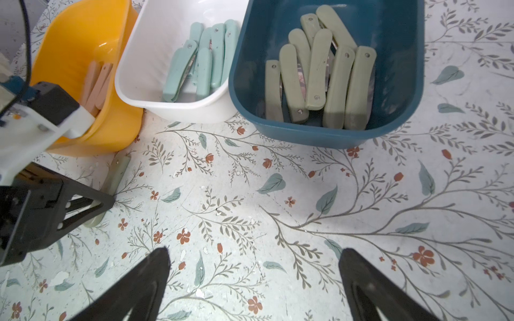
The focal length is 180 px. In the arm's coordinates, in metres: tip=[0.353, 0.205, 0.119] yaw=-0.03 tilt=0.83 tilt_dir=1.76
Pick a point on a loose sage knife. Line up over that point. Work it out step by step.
Loose sage knife: at (118, 173)
Spot straight below the gripper: (278, 242)
Error right in the image: about -0.231 m
Error up in the image: about 0.082 m
Image right, in the arm's axes = (cos(yaw), sin(yaw)) = (cos(-0.03), sin(-0.03)) = (1.000, -0.030)
Image up, in the arm's axes = (-sin(yaw), cos(yaw)) = (0.030, 1.000)
Move = error right * image right + error up * image up = -0.231 * (1.000, -0.030) + 0.082 * (0.030, 1.000) = (-0.229, 0.089) m
New position = tip + move = (0.353, 0.205) + (-0.229, 0.089) = (0.124, 0.294) m
Length of the move = sqrt((-0.229)^2 + 0.089^2) = 0.246 m
Already lined up (within 0.02 m)? 0.246 >= 0.02, so no
